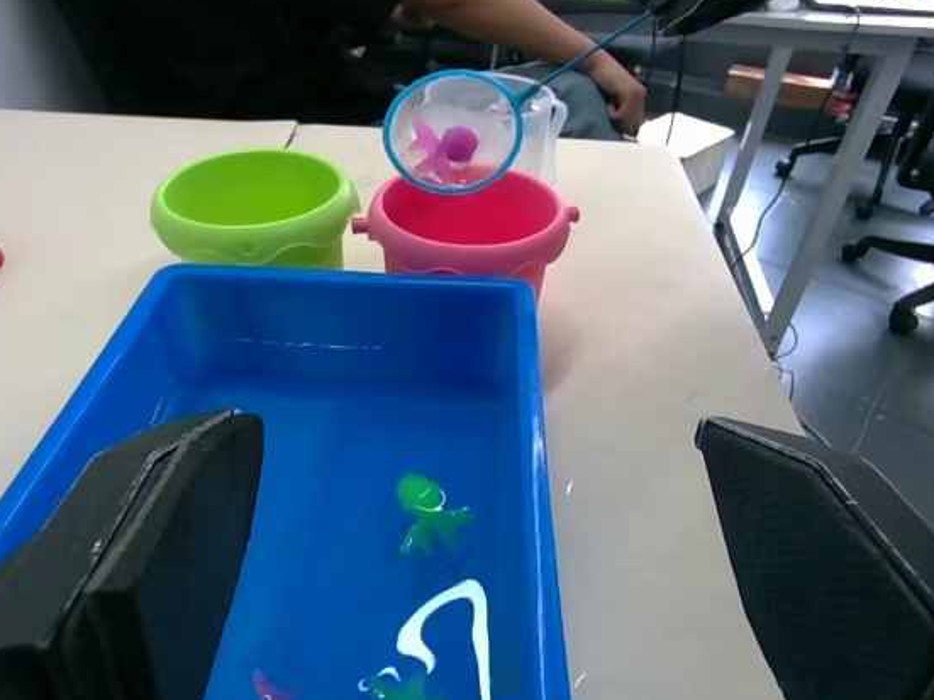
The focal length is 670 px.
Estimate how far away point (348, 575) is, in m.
0.28
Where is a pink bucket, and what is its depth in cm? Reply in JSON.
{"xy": [463, 227], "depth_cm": 43.2}
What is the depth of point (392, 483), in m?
0.32
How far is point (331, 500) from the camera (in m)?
0.31
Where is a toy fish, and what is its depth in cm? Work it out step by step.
Location: (453, 150)
Edges: (409, 146), (472, 158)
Apparent size = sqrt((472 - 409)^2 + (158 - 146)^2) = 64 px
Physical size ≈ 3.8 cm
Distance = focal length * physical size / apparent size = 670 * 3.8 / 64 = 39.8 cm
